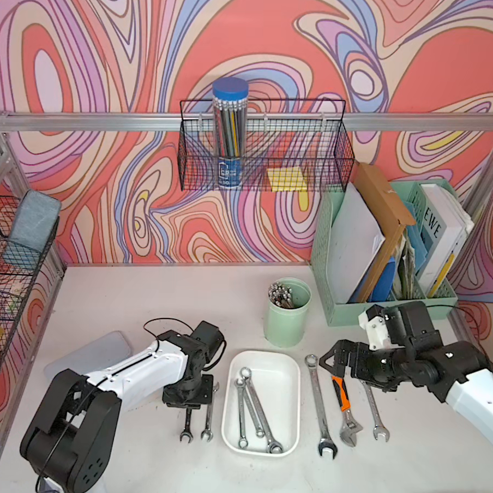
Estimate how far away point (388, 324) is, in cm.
64.4
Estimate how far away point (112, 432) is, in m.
0.49
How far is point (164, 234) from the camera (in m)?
1.18
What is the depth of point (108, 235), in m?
1.18
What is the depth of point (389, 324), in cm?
64.3
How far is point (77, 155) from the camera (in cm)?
98.9
